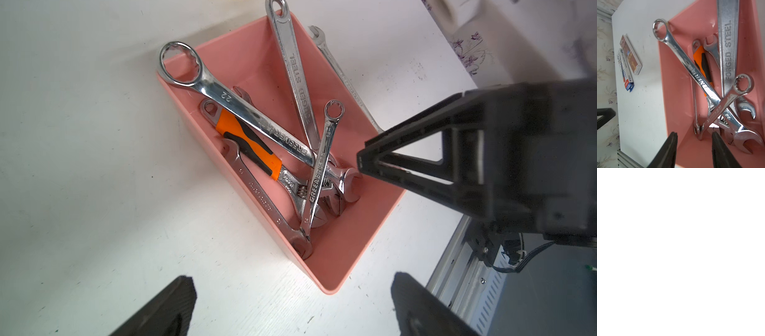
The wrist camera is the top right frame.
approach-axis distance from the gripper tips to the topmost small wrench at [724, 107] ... 4.6 cm
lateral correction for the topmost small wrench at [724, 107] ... right: 4.7 cm
